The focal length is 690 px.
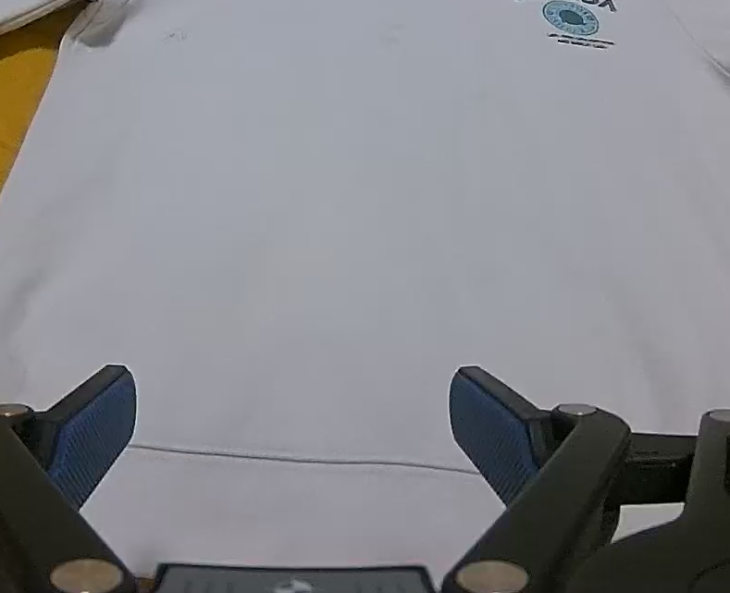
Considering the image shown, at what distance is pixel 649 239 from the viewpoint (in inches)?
14.40

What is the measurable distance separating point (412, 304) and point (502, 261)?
58 millimetres

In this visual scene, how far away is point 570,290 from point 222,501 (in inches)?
7.74

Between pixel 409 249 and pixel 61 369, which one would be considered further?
pixel 409 249

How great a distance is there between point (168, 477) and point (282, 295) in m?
0.098

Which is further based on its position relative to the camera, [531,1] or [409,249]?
[531,1]

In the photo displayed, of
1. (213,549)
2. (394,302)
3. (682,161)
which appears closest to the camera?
(213,549)

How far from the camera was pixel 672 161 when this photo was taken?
40.9cm

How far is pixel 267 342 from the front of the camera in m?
0.287

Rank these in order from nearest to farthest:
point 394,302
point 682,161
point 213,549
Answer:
point 213,549, point 394,302, point 682,161

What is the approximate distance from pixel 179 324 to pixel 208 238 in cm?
5.1

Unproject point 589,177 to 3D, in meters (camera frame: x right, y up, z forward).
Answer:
(0.135, 0.068, 0.388)

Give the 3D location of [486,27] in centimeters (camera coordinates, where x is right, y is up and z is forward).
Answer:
(9.0, 19.1, 46.0)

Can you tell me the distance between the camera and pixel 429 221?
1.140ft

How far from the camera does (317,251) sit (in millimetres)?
323

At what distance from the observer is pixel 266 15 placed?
429mm

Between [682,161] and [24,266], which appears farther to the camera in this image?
[682,161]

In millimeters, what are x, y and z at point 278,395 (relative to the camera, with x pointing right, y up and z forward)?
(-34, -40, 273)

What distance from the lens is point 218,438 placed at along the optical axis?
0.256m

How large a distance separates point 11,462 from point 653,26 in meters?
0.572

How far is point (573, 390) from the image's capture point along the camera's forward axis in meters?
0.301

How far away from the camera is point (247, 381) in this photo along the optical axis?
274 millimetres

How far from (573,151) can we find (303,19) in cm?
19.7
